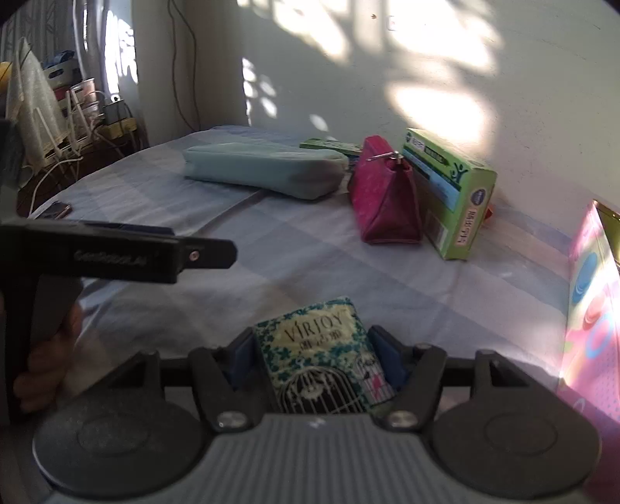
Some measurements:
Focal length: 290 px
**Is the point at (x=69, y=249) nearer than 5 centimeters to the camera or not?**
No

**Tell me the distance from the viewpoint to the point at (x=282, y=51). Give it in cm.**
41.6 centimeters

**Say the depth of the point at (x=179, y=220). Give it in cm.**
26.7 centimeters

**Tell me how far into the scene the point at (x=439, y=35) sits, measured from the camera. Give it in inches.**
10.2 inches

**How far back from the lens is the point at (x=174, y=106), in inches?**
24.4 inches

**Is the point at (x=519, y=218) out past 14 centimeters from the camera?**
Yes

